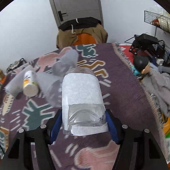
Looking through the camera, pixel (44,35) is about 1.271 m away.
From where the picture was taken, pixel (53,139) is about 0.060 m away.
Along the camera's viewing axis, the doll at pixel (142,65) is 0.206 m out.
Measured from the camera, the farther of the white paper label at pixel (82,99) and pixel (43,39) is pixel (43,39).
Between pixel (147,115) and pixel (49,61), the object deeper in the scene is pixel (49,61).
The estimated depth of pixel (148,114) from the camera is 0.160 m.
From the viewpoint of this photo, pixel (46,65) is 0.403 m away.
